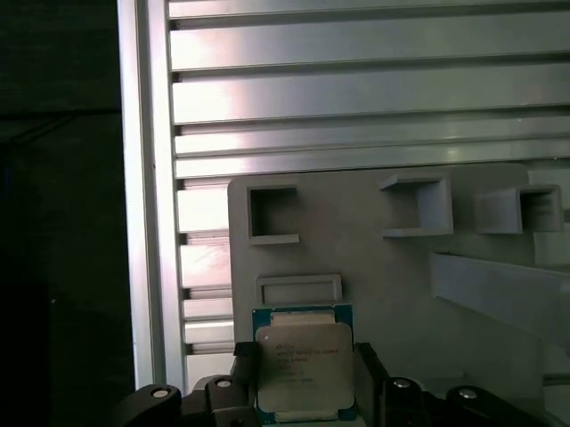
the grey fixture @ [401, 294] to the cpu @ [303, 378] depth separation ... 0.099 metres
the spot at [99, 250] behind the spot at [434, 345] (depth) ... 0.837 metres
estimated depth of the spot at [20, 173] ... 1.098 metres
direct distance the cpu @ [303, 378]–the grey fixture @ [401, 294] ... 0.125 metres
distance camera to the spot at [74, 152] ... 1.101 metres
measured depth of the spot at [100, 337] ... 1.076 metres
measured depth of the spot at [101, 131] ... 1.104 metres
